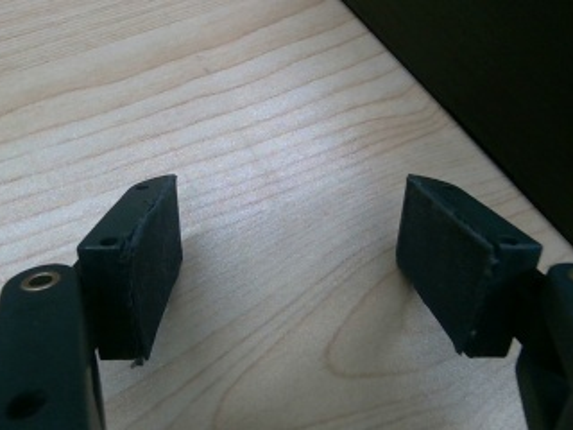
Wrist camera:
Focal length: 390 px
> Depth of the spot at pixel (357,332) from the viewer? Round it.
Roughly 0.10m.
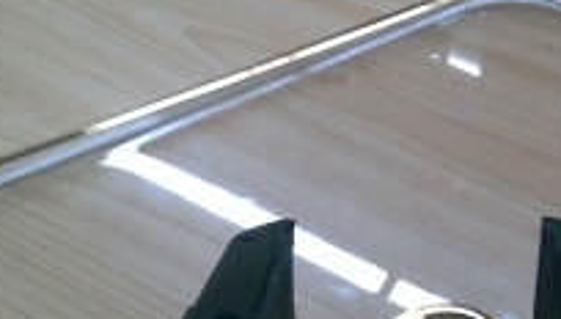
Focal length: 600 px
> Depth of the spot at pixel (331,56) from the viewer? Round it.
Roughly 0.22m.
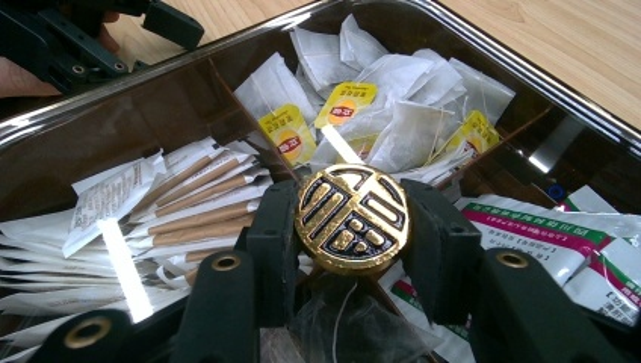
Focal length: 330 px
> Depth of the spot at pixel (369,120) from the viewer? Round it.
Roughly 0.15m.
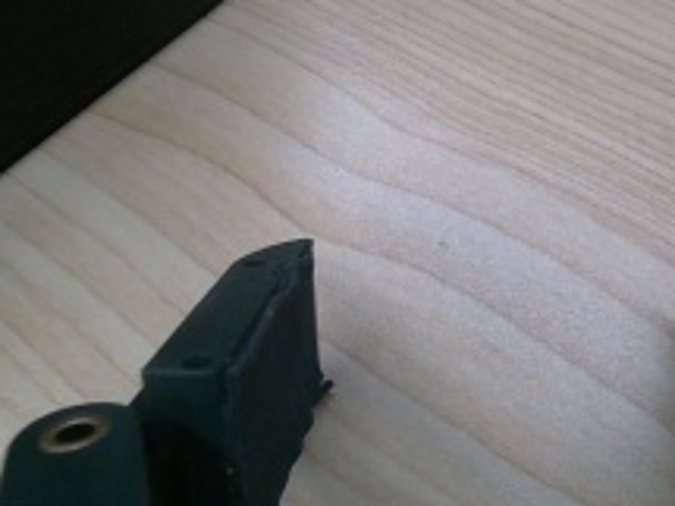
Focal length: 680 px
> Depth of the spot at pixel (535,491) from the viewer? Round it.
Roughly 0.09m.
